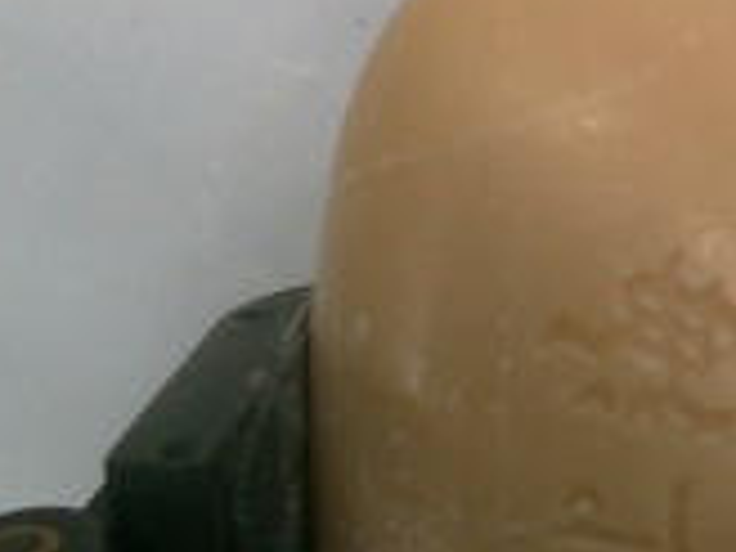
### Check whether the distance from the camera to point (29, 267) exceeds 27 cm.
Nope

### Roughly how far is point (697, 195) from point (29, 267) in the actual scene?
Roughly 8.4 cm

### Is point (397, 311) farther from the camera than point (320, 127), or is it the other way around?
Point (320, 127)

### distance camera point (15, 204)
Roughly 12.4 cm

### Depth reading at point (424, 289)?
Roughly 7.3 cm

